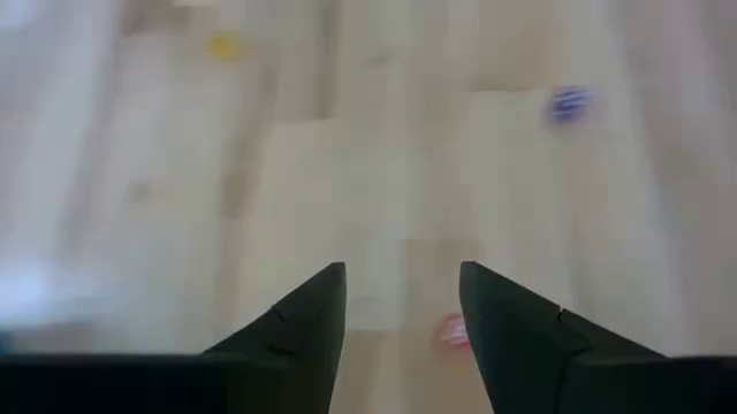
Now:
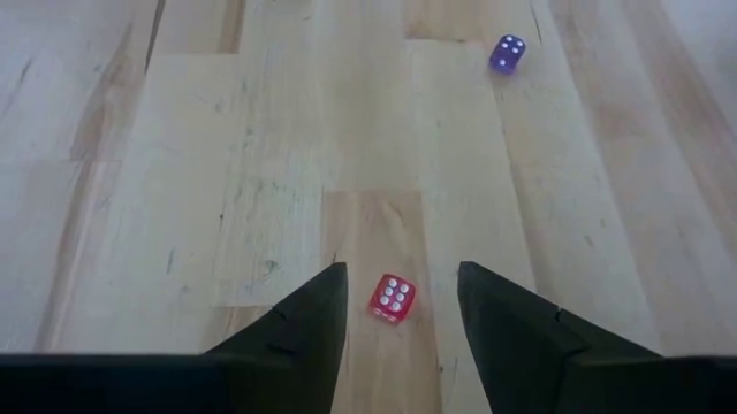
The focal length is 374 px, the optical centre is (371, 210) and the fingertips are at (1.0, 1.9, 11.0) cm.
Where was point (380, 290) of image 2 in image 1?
[445, 325]
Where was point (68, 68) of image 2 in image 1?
[211, 141]
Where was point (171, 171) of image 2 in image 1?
[288, 223]
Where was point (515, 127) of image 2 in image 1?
[572, 172]
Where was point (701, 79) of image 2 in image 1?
out of view
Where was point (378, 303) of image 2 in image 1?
[444, 336]
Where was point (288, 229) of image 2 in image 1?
[375, 271]
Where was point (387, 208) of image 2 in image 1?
[452, 254]
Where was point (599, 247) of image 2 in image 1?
[645, 282]
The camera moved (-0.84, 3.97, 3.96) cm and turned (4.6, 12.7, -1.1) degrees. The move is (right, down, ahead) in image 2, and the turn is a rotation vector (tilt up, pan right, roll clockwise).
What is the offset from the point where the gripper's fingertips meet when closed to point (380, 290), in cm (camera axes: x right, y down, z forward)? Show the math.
Same point in image 1: (445, 325)
Lens distortion: small
Without the rotation = (445, 325) rotated by (-4.6, -12.7, 1.1) degrees = (359, 357)
Shift in y = 357 - 290 = 67 px
Pixels from centre = 357 - 210 = 147 px
Depth = (focal length * move down - pixels from centre * move ahead) / shift = (374 * 3.97 - 147 * 3.96) / 67 = (1484.78 - 582.12) / 67 = 902.66 / 67 = 13.5 cm
Right of the camera = (x - centre x) * depth / focal length = (380 - 371) * 13.5 / 374 = 0.3 cm
Down from the camera = (y - centre y) * depth / focal length = (290 - 210) * 13.5 / 374 = 2.9 cm
Offset = (right, down, depth) - fingertips = (0.3, 2.9, 13.5) - (1.0, 1.9, 11.0) = (-0.7, 1.0, 2.5) cm
Between the fingers? no
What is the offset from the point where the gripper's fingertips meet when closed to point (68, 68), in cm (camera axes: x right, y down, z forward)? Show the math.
Same point in image 1: (211, 141)
Lens distortion: small
Without the rotation = (211, 141) rotated by (-4.6, -12.7, 1.1) degrees = (105, 160)
Shift in y = 160 - 68 = 92 px
Pixels from centre = 160 - 210 = -50 px
Depth = (focal length * move down - pixels from centre * move ahead) / shift = (374 * 3.97 - (-50) * 3.96) / 92 = (1484.78 - (-198)) / 92 = 1682.78 / 92 = 18.3 cm
Right of the camera ≈ -15.0 cm
Down from the camera ≈ -7.0 cm
Offset = (right, down, depth) - fingertips = (-15.0, -7.0, 18.3) - (1.0, 1.9, 11.0) = (-16.0, -8.9, 7.3) cm
Between the fingers? no
